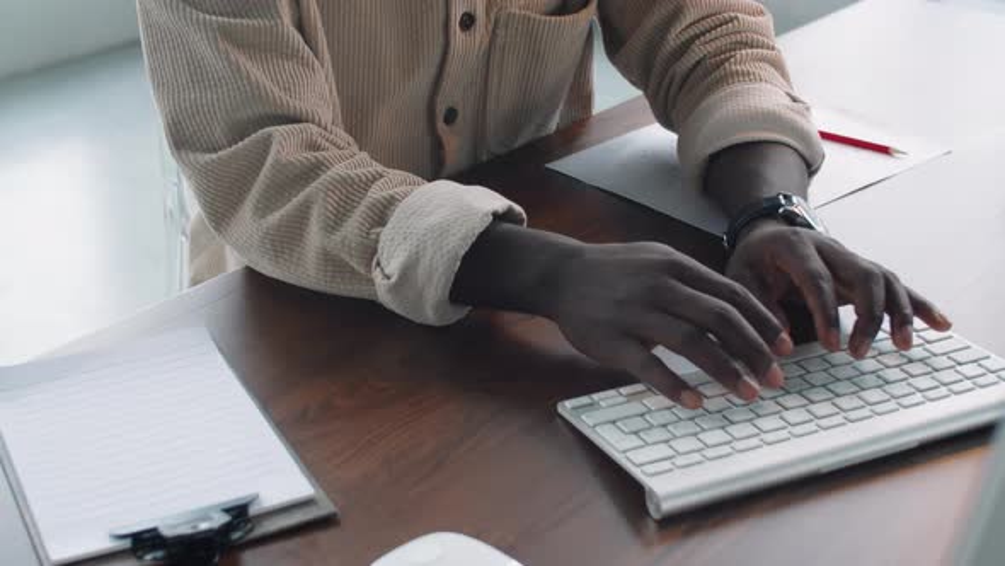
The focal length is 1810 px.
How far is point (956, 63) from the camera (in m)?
1.839
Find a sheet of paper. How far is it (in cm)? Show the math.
Location: (665, 178)
Opposite edges: (552, 167), (947, 150)
Size in pixels = sqrt((947 - 552)^2 + (167 - 150)^2) = 395 px
True size ≈ 34.6 cm
Depth = focal length * true size / size in pixels = 1810 * 34.6 / 395 = 158.5 cm
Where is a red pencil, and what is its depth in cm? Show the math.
Location: (862, 144)
Opposite edges: (820, 133), (907, 154)
Size in pixels = sqrt((907 - 820)^2 + (154 - 133)^2) = 89 px
True size ≈ 8.0 cm
Depth = focal length * true size / size in pixels = 1810 * 8.0 / 89 = 162.7 cm
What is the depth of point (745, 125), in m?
1.518
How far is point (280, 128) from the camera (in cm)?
136.6
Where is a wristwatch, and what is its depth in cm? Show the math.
Location: (774, 210)
Opposite edges: (723, 234), (811, 208)
Size in pixels = sqrt((811 - 723)^2 + (234 - 208)^2) = 92 px
True size ≈ 7.2 cm
Depth = focal length * true size / size in pixels = 1810 * 7.2 / 92 = 141.7 cm
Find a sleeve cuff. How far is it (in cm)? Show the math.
Location: (433, 248)
Opposite edges: (390, 309), (476, 186)
Size in pixels = sqrt((476 - 390)^2 + (309 - 186)^2) = 150 px
True size ≈ 10.7 cm
Depth = focal length * true size / size in pixels = 1810 * 10.7 / 150 = 129.1 cm
